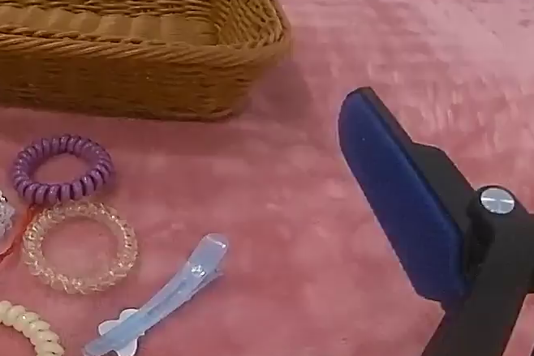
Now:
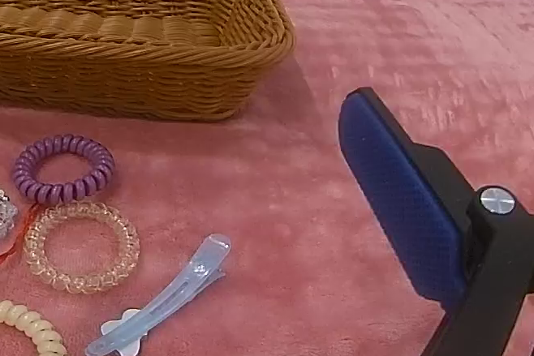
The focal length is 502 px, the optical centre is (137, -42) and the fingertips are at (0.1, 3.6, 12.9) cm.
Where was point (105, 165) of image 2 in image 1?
[103, 165]
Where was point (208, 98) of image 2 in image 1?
[205, 97]
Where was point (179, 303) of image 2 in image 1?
[177, 303]
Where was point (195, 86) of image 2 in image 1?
[193, 85]
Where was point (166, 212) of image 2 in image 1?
[165, 213]
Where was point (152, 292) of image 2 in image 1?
[150, 292]
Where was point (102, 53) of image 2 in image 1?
[100, 52]
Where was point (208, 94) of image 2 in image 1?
[206, 93]
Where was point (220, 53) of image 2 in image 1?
[217, 51]
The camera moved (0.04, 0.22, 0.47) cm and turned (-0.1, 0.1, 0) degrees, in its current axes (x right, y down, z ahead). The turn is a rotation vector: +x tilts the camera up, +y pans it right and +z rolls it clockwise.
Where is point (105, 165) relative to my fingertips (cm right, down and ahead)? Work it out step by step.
Same point in image 1: (103, 165)
Lens distortion: too large to triangulate
Estimated depth ≈ 23.3 cm
Right of the camera ≈ -1.5 cm
Down from the camera ≈ 10.3 cm
From the fingertips = (right, down, depth) − fingertips = (-1.5, 10.3, 23.3) − (0.1, 3.6, 12.9) = (-1.6, 6.7, 10.4) cm
If I closed now, would that point be between the fingertips? no
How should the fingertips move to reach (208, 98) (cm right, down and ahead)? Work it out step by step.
Same point in image 1: (205, 97)
Lens distortion: small
With the camera's turn undone = (205, 97) rotated by (0.1, -0.1, 0) degrees = (204, 96)
Shift in x = 204 − 208 = -4 px, too small to triangulate
Estimated depth ≈ 27.6 cm
Right of the camera ≈ 4.0 cm
Down from the camera ≈ 8.0 cm
From the fingertips = (right, down, depth) − fingertips = (4.0, 8.0, 27.6) − (0.1, 3.6, 12.9) = (3.9, 4.4, 14.7) cm
If I closed now, would that point be between the fingertips? no
